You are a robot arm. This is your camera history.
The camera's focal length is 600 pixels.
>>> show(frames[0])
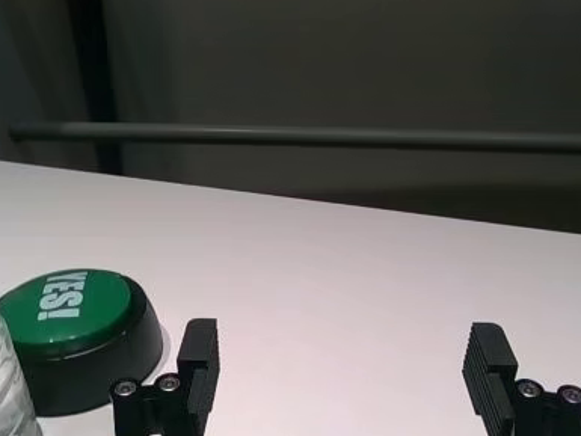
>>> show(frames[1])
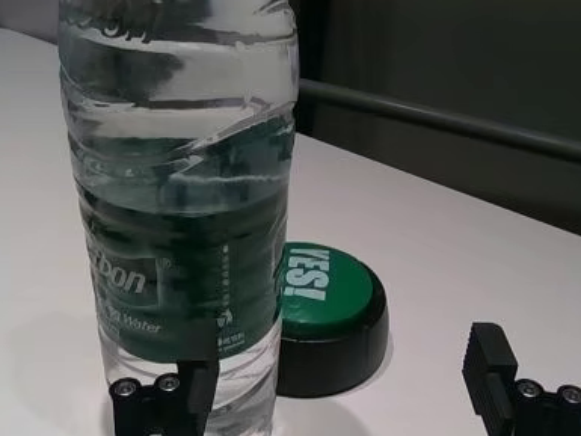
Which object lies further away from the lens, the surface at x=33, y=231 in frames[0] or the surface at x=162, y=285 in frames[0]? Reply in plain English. Probably the surface at x=33, y=231 in frames[0].
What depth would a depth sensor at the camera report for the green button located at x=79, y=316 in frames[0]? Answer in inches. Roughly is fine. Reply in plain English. It's roughly 11 inches from the lens.
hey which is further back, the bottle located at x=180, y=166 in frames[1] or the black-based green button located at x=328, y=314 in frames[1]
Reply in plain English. The black-based green button is the farther one.
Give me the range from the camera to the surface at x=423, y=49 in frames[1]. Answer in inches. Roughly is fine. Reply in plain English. Close to 33 inches.
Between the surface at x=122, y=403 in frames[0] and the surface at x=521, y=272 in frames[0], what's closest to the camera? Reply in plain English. The surface at x=122, y=403 in frames[0], I think.
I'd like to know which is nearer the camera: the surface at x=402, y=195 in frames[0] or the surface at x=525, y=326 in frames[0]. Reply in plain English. The surface at x=525, y=326 in frames[0] is closer.
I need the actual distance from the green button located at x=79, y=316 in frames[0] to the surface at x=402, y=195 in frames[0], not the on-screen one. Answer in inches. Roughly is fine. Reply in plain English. Around 26 inches, point to point.
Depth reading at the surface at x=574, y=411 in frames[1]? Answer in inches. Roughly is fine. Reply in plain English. Somewhere near 5 inches.
